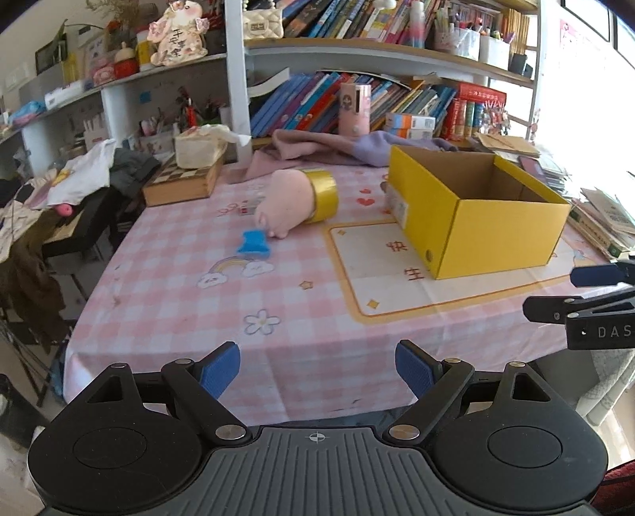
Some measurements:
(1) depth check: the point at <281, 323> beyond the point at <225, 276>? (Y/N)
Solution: N
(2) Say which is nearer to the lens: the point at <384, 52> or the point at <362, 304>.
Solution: the point at <362, 304>
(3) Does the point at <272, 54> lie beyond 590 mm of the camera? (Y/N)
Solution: Y
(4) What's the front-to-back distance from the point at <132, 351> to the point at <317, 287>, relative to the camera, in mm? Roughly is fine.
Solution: about 84 mm
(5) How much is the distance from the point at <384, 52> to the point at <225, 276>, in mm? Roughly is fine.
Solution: about 753 mm
